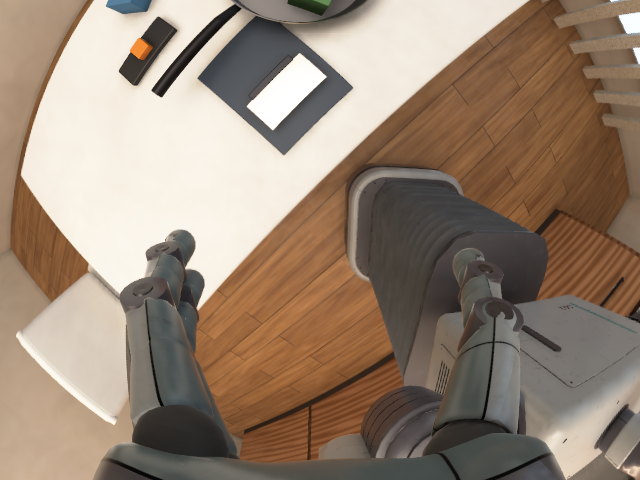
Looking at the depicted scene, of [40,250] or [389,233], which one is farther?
[40,250]

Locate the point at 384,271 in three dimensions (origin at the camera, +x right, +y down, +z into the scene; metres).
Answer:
(0.202, 0.099, 0.807)

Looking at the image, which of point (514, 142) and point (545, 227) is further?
point (545, 227)

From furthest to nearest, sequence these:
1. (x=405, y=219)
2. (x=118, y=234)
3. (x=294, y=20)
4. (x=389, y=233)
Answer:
(x=389, y=233), (x=405, y=219), (x=118, y=234), (x=294, y=20)

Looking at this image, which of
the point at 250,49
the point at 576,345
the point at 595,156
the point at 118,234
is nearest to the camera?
the point at 576,345

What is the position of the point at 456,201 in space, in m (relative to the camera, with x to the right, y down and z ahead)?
(0.379, -0.107, 0.661)

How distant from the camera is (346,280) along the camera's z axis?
1.379 m

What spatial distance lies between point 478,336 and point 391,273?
0.662 m

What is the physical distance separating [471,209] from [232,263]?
561 millimetres

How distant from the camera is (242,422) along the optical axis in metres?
2.026

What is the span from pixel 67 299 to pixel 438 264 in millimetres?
1192

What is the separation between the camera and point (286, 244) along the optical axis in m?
1.295

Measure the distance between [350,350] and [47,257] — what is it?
251.7 cm

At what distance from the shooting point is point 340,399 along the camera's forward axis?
1.607 metres

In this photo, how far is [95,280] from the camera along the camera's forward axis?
2.672 ft

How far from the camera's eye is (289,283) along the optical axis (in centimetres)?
138.5

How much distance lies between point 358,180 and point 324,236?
40.4 cm

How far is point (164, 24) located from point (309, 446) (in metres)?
2.169

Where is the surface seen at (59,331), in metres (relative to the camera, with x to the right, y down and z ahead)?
(-0.902, 0.317, 0.554)

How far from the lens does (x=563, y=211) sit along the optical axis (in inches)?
46.02

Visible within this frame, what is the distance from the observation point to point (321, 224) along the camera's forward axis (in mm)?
1255

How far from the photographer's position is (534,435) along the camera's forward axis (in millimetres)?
125

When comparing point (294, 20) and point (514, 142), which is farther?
point (514, 142)
